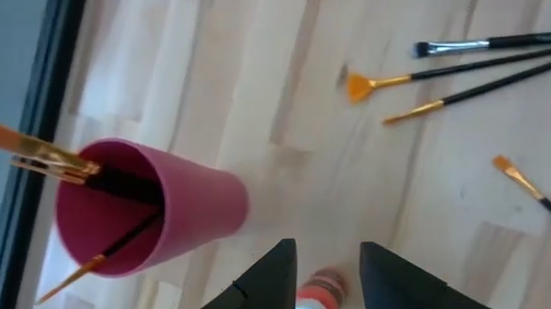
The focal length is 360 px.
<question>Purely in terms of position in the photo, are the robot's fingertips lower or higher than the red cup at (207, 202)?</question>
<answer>lower</answer>
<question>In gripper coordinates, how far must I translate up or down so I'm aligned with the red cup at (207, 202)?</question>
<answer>2.9 centimetres down</answer>
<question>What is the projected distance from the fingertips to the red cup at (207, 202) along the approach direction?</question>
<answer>11.8 centimetres</answer>
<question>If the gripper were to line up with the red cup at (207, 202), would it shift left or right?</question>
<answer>left</answer>
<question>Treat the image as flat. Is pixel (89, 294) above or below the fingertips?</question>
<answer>below</answer>
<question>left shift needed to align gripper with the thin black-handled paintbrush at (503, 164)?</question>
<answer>no</answer>
